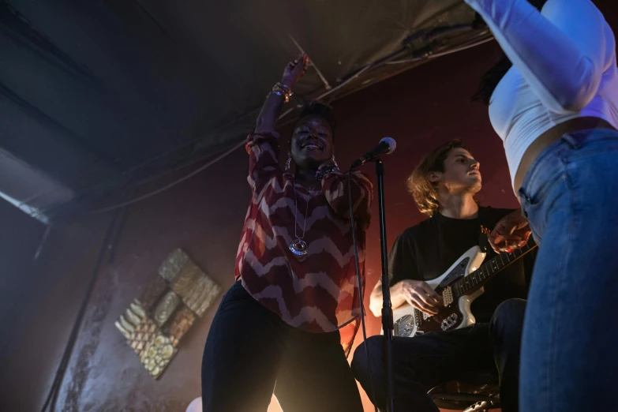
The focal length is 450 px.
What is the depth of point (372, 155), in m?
1.427
